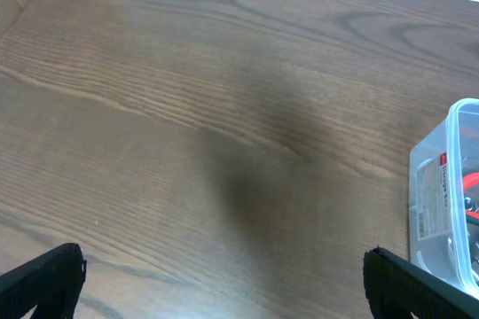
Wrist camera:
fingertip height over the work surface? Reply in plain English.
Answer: The tips are 24.0 centimetres up.
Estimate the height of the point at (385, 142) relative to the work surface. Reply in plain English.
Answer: It's 0.0 centimetres up.
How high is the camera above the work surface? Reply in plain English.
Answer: It's 34.1 centimetres up.
